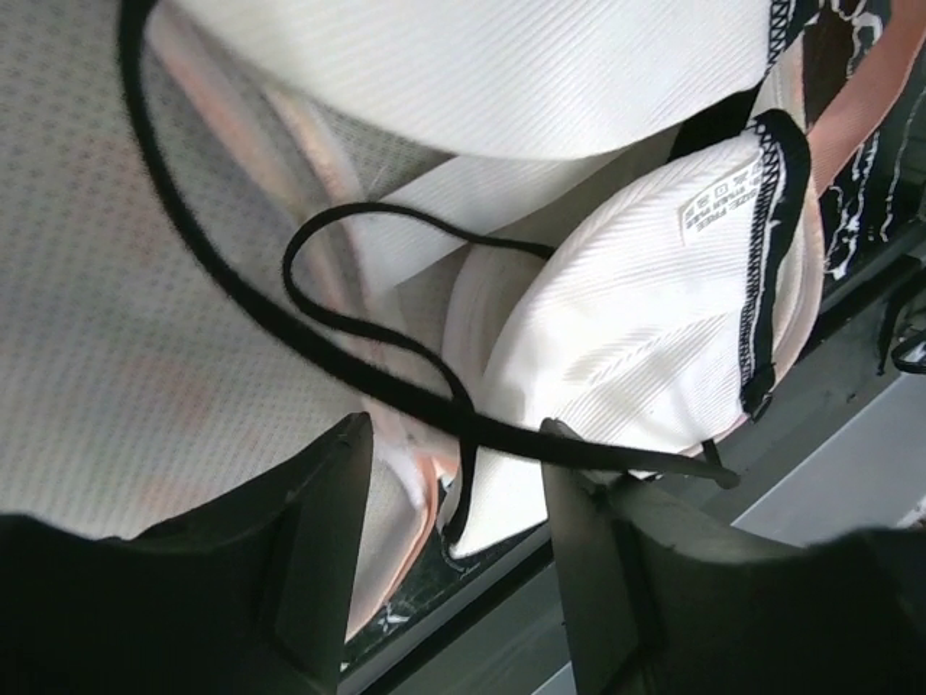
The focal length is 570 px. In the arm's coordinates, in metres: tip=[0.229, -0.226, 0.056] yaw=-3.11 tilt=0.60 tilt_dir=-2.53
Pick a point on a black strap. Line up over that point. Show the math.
Black strap: pixel (608, 453)
Where the gripper would land: (409, 370)
Error right in the image ≈ 0.010 m
Error up in the image ≈ 0.020 m, after correcting for the viewing angle (in raw pixels, the point is below the landing spot)
Image right, in the arm's axes = (cos(yaw), sin(yaw)) = (cos(-3.11), sin(-3.11)) = (-1.000, -0.032)
Image up, in the arm's axes = (-sin(yaw), cos(yaw)) = (0.032, -1.000)
Move = error right * image right + error up * image up = 0.010 * (-1.000, -0.032) + 0.020 * (0.032, -1.000) = (-0.009, -0.020) m
Target = tip + move = (0.229, -0.226) + (-0.009, -0.020) = (0.220, -0.246) m
Length of the move = sqrt((-0.009)^2 + (-0.020)^2) = 0.022 m
Lined up already (within 0.02 m)? 0.022 >= 0.02, so no
